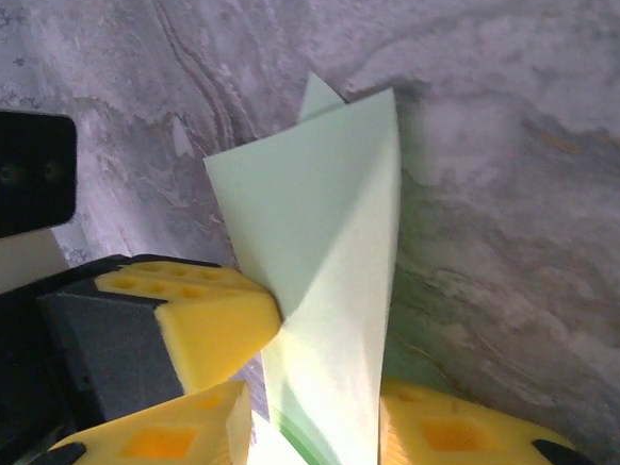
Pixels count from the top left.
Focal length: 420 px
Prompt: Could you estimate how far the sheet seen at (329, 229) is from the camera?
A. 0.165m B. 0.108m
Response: B

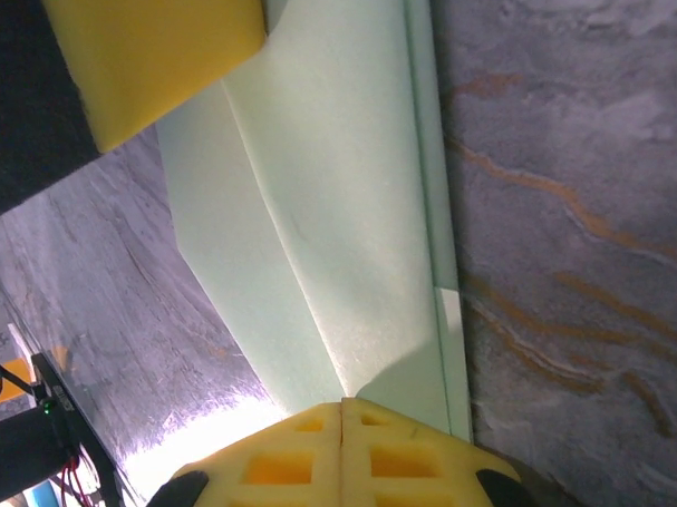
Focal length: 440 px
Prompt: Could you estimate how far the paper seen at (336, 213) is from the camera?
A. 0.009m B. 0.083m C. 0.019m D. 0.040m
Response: B

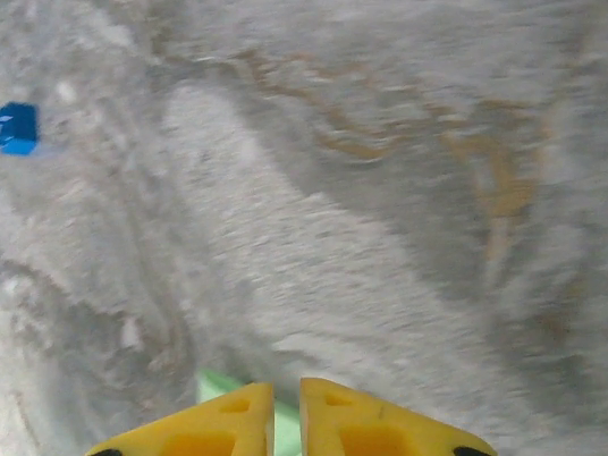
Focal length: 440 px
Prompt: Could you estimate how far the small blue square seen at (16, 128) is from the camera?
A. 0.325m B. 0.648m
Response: A

